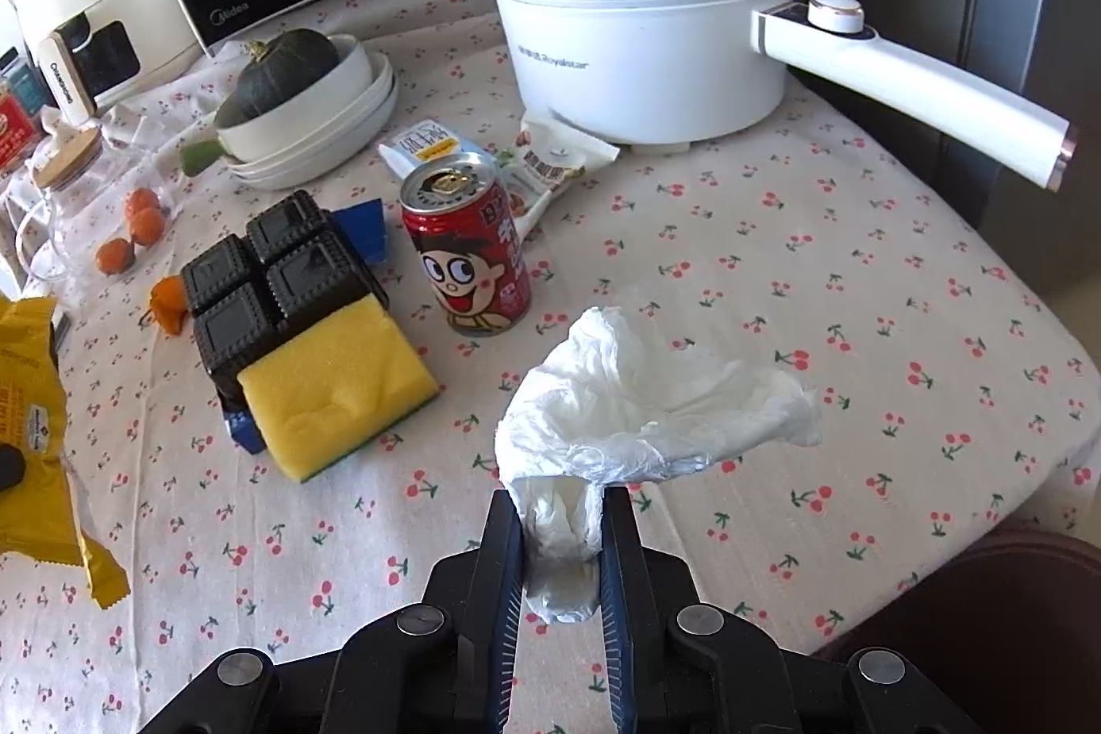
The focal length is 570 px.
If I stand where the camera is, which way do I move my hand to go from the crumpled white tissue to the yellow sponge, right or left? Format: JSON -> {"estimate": "left"}
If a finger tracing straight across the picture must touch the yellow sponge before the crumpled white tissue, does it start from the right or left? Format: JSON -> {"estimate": "left"}
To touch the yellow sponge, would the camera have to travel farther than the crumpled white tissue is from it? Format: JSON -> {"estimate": "yes"}
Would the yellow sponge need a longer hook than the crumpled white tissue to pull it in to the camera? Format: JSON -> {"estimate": "yes"}
